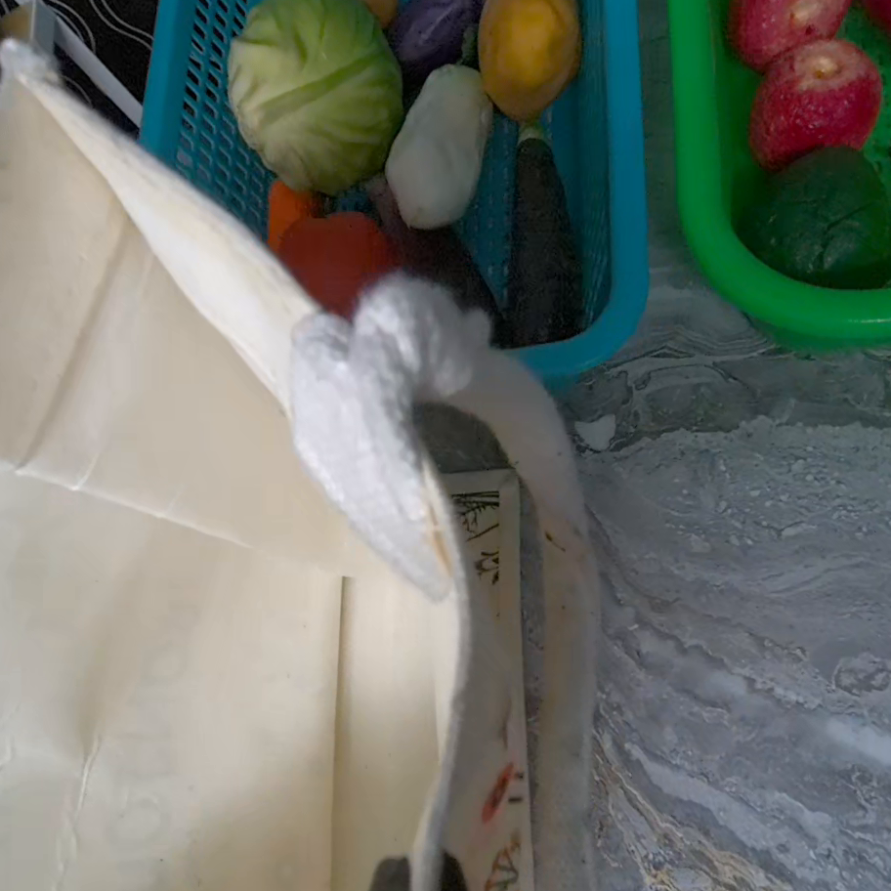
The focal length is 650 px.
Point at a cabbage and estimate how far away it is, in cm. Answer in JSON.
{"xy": [316, 80], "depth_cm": 34.0}
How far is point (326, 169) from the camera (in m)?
0.367
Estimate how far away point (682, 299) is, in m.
0.349
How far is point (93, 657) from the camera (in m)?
0.198
